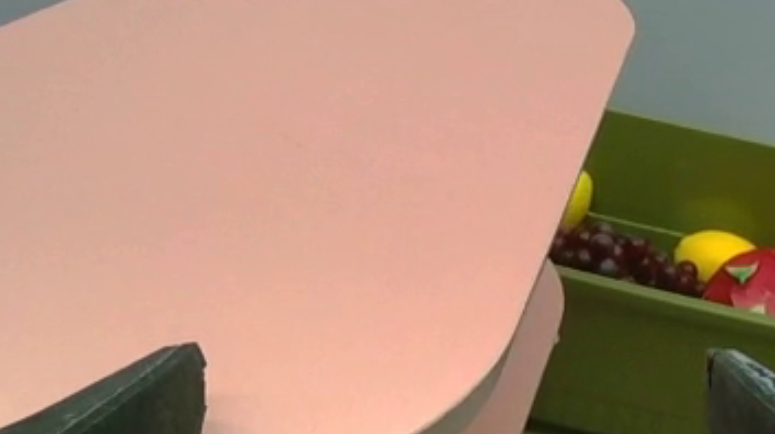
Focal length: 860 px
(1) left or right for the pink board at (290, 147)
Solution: Left for the pink board at (290, 147).
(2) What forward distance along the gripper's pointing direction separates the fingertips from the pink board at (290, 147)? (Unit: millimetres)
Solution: 94 millimetres from the fingertips.
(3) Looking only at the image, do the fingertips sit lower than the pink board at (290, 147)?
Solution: Yes.
